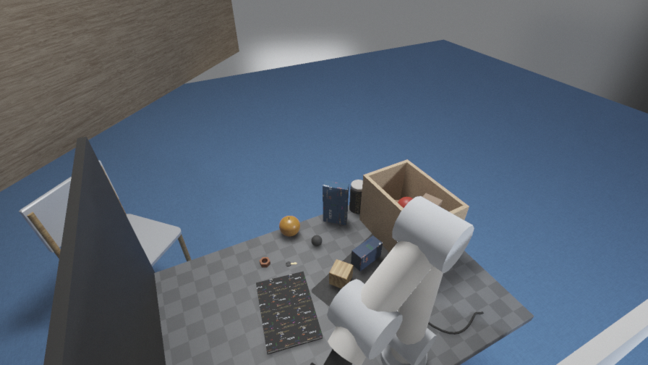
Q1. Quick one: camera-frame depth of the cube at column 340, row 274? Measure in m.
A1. around 1.06m

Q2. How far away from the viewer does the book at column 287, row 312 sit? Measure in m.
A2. around 1.01m

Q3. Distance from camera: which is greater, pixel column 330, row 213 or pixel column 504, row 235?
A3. pixel column 504, row 235

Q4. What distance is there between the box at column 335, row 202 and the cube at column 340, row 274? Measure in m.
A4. around 0.29m

